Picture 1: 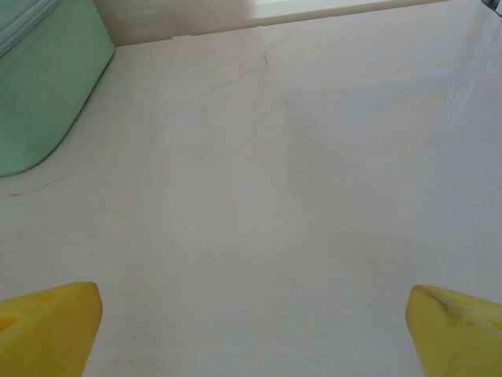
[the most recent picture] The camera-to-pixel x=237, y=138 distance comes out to 247 mm.
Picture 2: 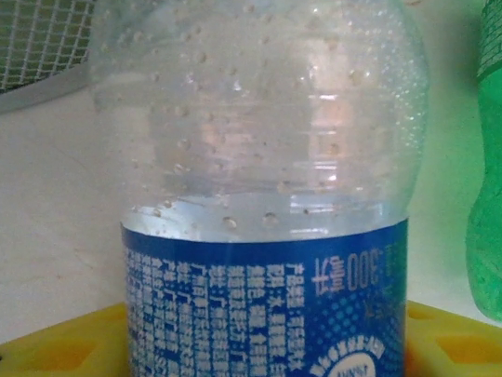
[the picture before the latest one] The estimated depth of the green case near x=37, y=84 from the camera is 245 mm.
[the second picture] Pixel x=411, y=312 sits 80 mm from the camera.
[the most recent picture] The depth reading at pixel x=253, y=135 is 56 mm.
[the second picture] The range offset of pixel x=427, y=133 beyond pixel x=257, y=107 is 58 mm.
